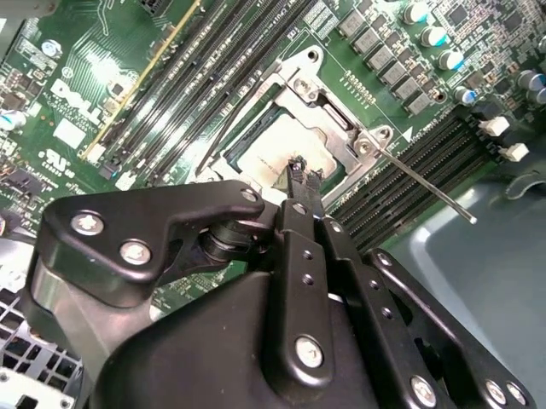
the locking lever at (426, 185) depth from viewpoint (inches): 5.5
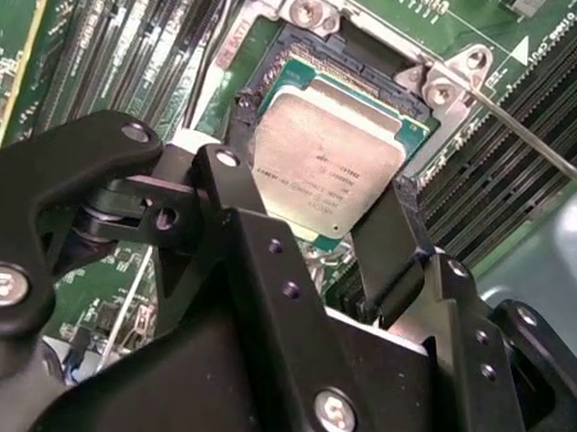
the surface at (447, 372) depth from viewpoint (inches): 3.5
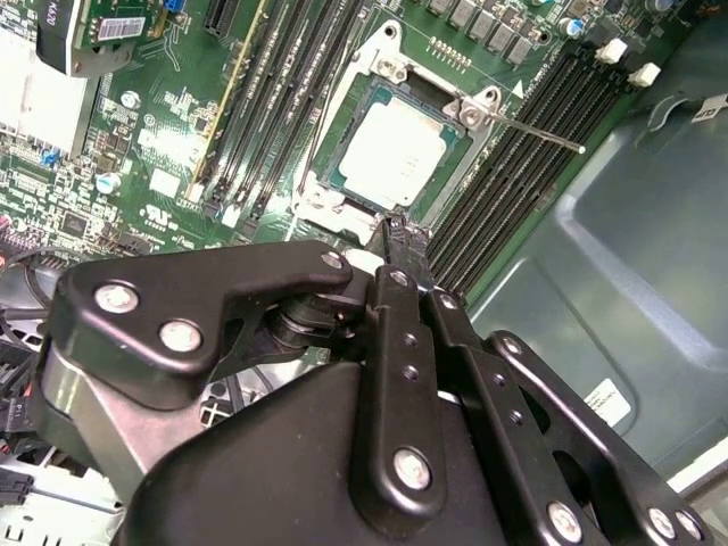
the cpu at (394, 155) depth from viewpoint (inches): 8.6
